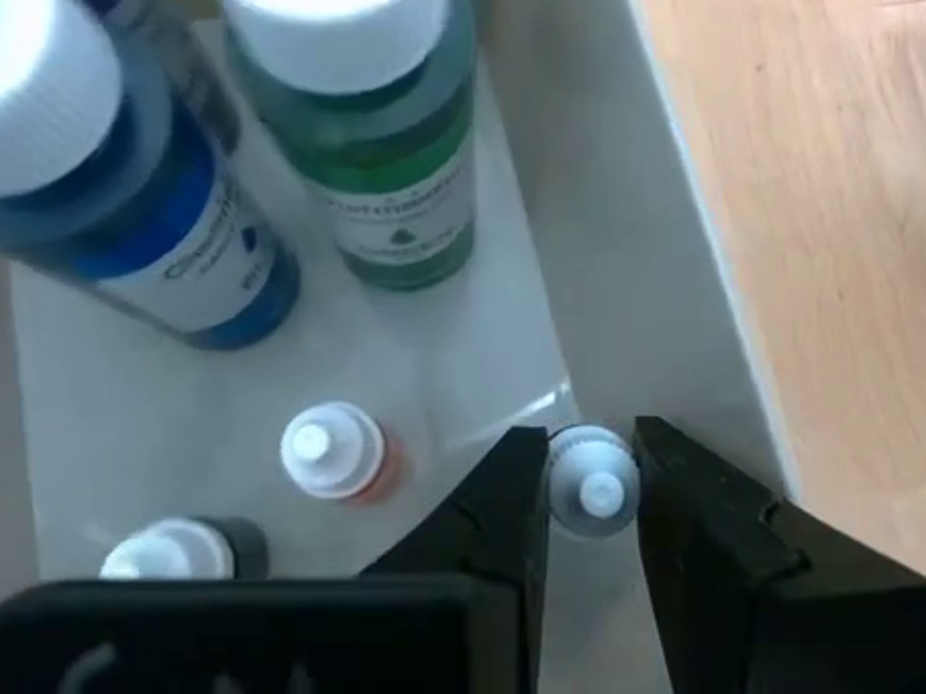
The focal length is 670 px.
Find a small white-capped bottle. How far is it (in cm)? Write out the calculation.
Pixel: (592, 466)
Edge pixels: (594, 427), (594, 537)
Apparent size = 537 − 427 = 110 px
True size ≈ 1.5 cm
Depth = focal length × true size ÷ apparent size = 670 × 1.5 ÷ 110 = 9.1 cm
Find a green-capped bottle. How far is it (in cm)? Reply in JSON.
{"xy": [351, 50], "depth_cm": 7.7}
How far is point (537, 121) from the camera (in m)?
0.149
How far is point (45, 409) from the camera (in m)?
0.149
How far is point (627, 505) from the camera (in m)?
0.094
